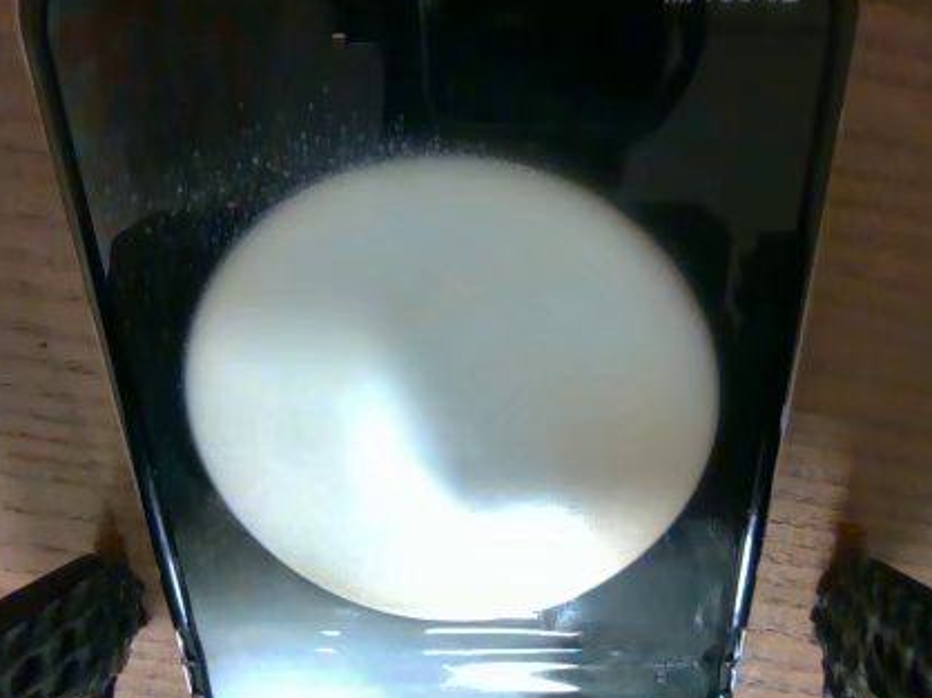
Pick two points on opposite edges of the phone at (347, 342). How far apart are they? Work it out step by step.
True size ~ 7.0 cm
Edge pixels: (103, 342), (797, 342)
Size in pixels = 797 - 103 = 694 px
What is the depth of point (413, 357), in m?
0.071
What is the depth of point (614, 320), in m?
0.069
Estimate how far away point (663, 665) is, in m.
0.091
